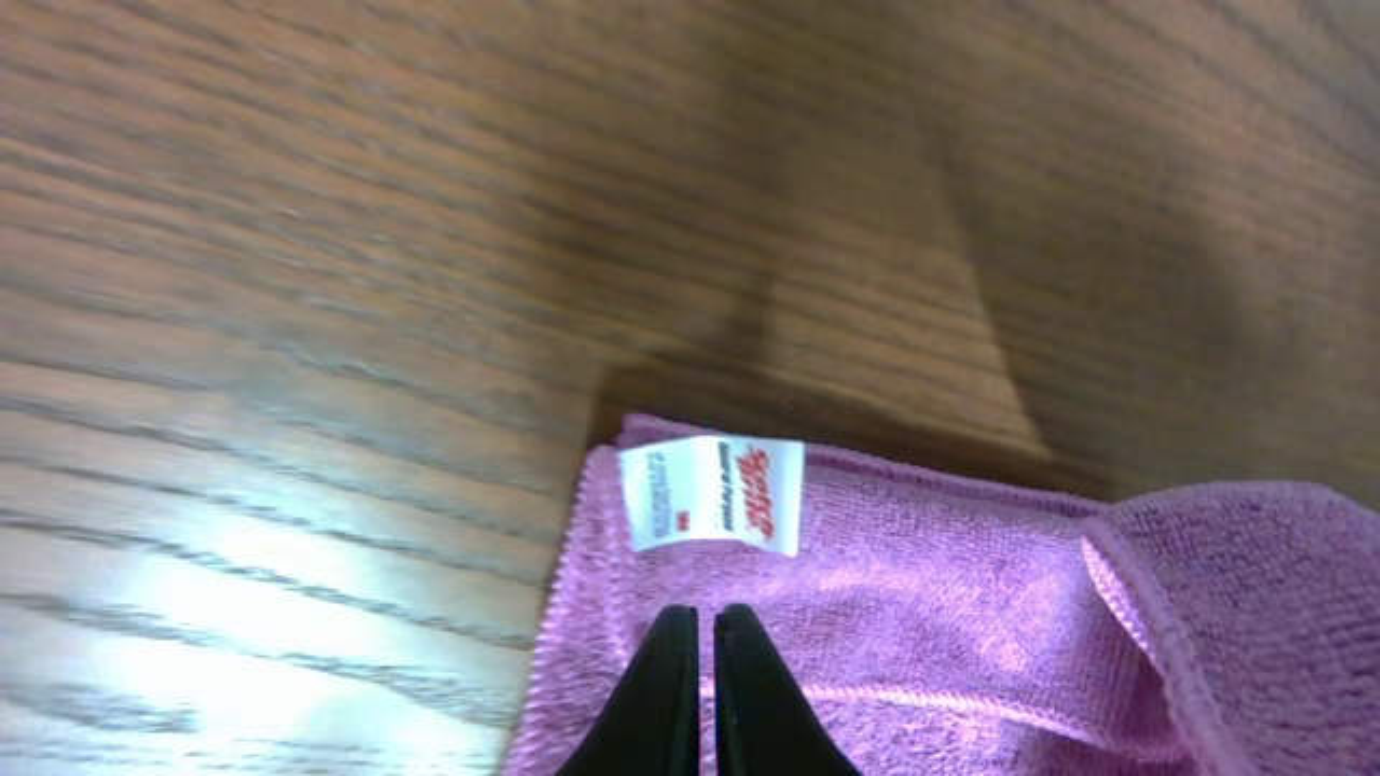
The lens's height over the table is 15.0 cm.
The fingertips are 6.4 cm off the table.
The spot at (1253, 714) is 7.0 cm above the table.
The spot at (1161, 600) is 5.6 cm above the table.
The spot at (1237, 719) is 6.9 cm above the table.
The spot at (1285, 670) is 6.8 cm above the table.
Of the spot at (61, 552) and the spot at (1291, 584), the spot at (1291, 584) is higher.
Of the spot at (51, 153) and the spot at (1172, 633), the spot at (1172, 633) is higher.
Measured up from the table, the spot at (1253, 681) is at 6.7 cm.
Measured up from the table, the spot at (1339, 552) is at 6.2 cm.
